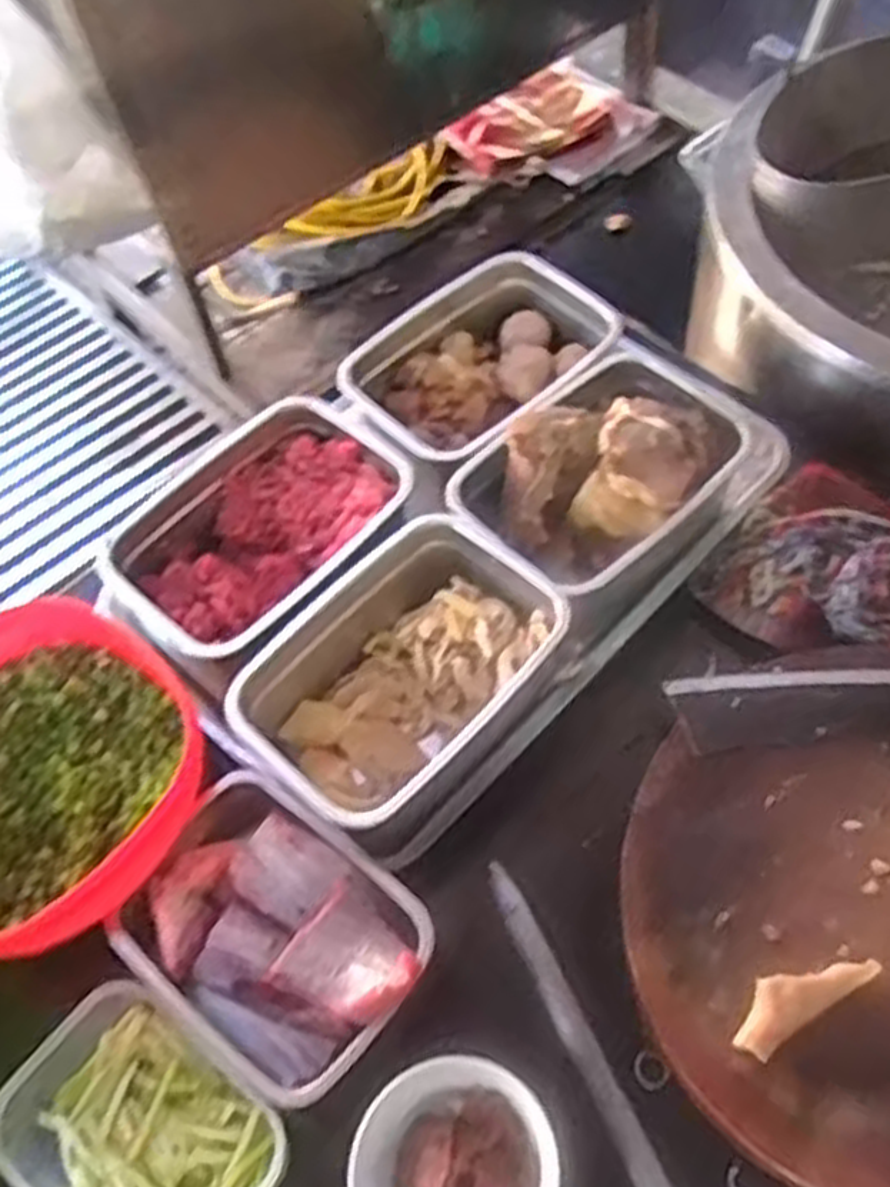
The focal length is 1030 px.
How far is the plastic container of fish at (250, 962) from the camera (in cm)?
62.3
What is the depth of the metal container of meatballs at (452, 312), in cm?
85.2
